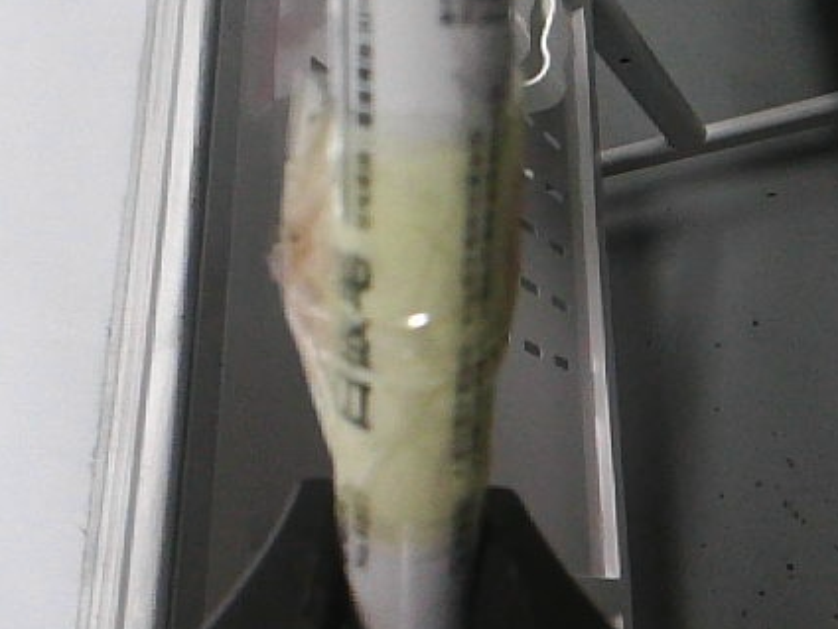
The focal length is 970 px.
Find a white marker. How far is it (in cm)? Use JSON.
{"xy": [397, 257], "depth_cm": 8.9}
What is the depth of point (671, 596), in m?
0.980
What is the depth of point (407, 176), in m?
0.086
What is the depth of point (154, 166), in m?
0.272
